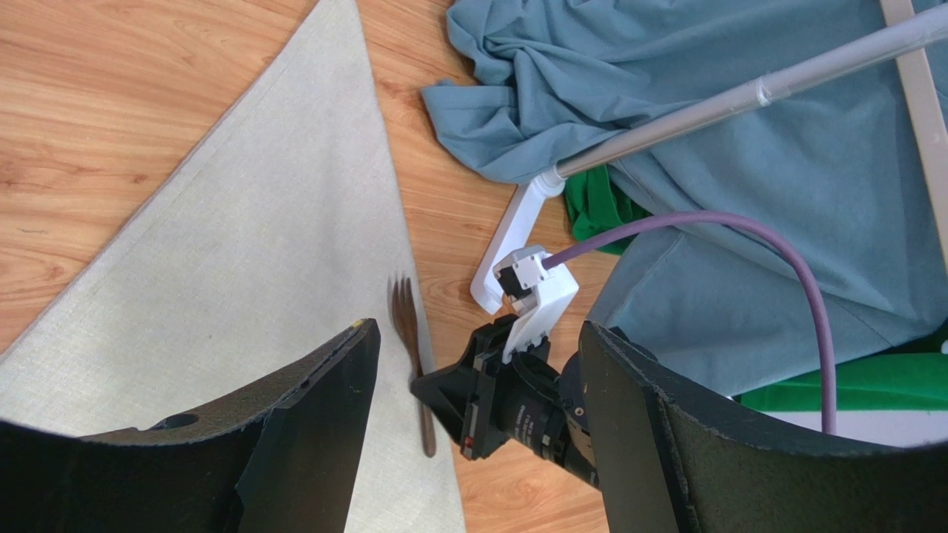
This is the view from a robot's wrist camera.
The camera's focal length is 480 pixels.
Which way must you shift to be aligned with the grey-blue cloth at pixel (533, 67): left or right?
Right.
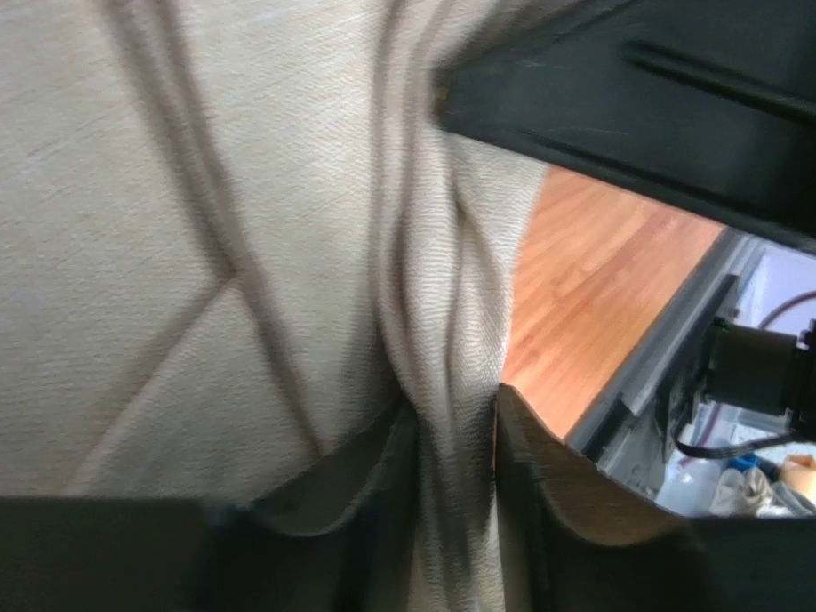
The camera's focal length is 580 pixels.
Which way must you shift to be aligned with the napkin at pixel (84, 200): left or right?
Left.
